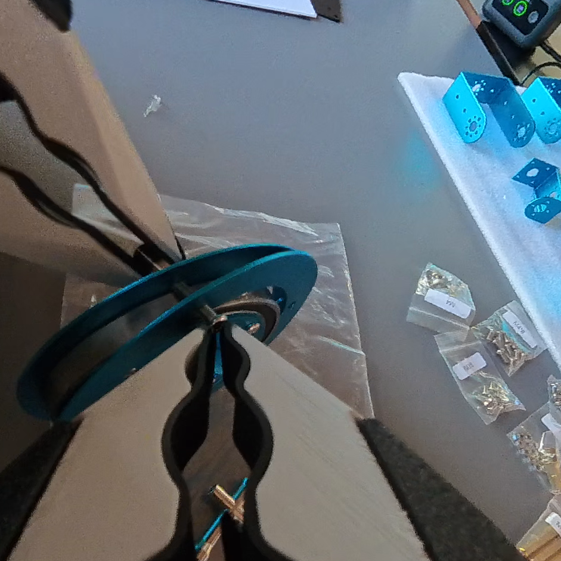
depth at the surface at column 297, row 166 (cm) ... 37.7
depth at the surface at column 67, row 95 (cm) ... 13.1
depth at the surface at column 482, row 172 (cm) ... 45.5
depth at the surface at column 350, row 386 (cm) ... 28.0
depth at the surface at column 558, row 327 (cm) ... 37.4
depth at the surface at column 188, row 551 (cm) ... 6.4
